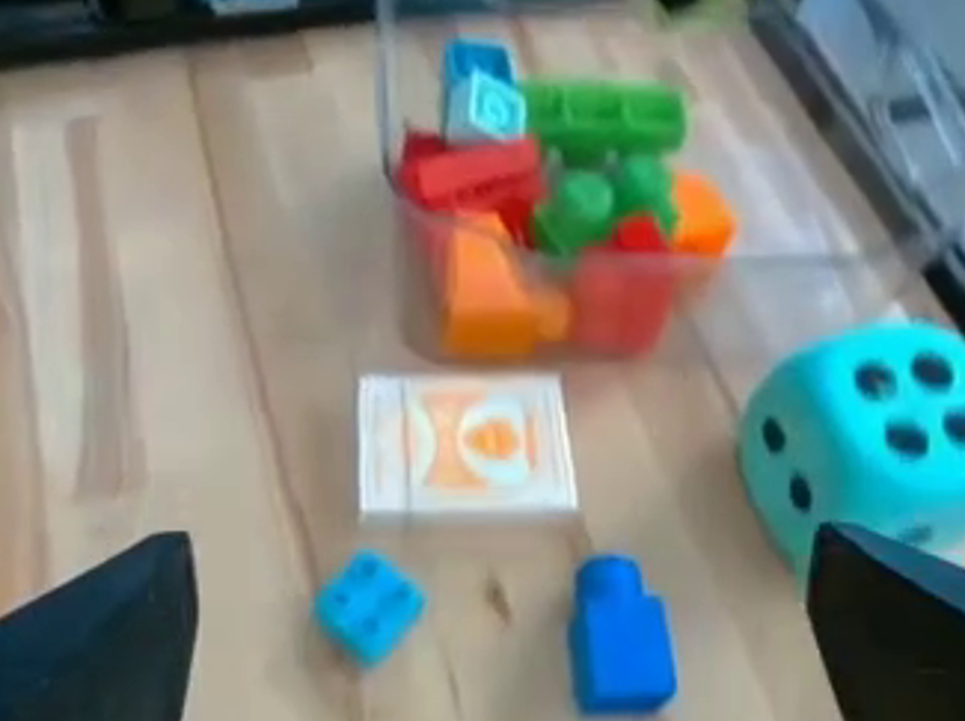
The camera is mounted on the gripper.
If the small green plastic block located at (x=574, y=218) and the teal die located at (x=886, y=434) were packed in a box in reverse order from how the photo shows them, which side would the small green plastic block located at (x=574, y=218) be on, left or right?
right
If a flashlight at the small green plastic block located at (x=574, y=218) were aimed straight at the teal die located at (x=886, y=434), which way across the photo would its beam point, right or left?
right
